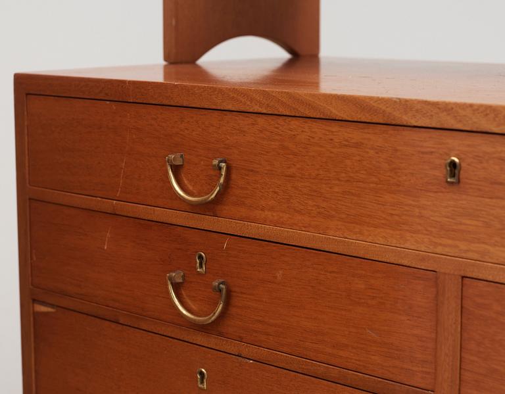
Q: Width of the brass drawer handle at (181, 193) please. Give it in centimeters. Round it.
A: 6
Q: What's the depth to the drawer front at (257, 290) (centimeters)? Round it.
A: 152
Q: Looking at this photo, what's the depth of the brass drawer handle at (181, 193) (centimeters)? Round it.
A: 155
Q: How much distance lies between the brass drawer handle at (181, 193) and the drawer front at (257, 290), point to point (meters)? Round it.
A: 0.13
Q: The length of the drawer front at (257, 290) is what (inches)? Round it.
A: 17
